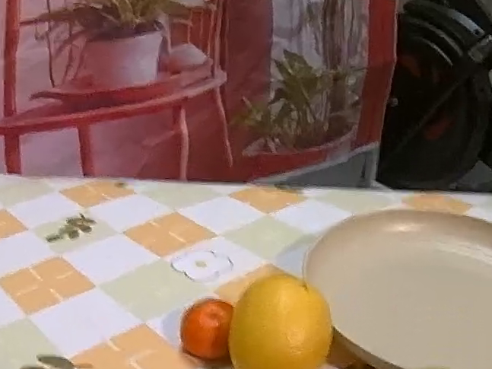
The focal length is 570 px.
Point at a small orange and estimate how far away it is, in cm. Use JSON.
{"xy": [207, 321], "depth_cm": 32.0}
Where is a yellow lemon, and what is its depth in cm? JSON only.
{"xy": [279, 341], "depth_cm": 28.4}
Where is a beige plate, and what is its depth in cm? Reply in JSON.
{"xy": [423, 290], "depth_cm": 37.8}
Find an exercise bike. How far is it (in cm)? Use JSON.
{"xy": [443, 122], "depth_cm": 133.9}
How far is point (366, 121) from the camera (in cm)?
134.1
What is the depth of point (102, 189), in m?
0.528
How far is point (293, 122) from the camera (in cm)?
119.1
